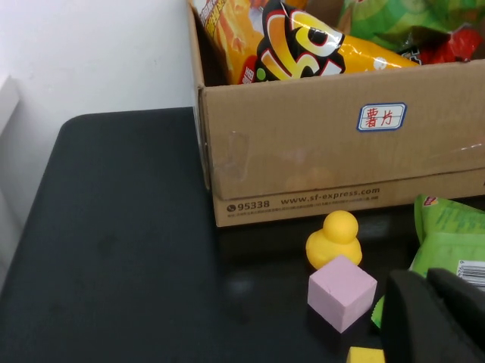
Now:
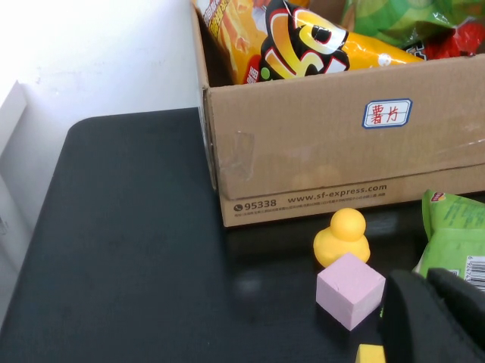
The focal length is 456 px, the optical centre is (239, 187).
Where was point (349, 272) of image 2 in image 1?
[341, 275]
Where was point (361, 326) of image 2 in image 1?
[352, 328]
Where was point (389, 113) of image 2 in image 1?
[383, 117]
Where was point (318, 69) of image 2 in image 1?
[314, 72]
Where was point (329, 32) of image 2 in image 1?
[325, 35]
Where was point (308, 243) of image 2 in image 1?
[301, 244]
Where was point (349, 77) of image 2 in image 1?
[345, 80]
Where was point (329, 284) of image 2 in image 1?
[321, 286]
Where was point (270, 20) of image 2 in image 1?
[267, 21]
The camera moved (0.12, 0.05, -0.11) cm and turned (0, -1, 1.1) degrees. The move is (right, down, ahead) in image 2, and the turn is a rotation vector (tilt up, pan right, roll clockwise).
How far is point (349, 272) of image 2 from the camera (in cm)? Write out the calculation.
Same point in image 1: (341, 275)
Lens distortion: small
With the camera's turn undone = (341, 275) rotated by (0, 1, -1.1) degrees = (351, 273)
Parallax in x = 351 - 349 = 2 px, too small to triangulate
Depth by eye ≈ 36.0 cm
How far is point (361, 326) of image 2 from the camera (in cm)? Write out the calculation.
Same point in image 1: (352, 328)
Lens distortion: small
With the camera's turn undone = (352, 328) rotated by (0, 1, -1.1) degrees = (363, 326)
Parallax in x = 363 - 361 = 2 px, too small to triangulate
Depth by eye ≈ 35.8 cm
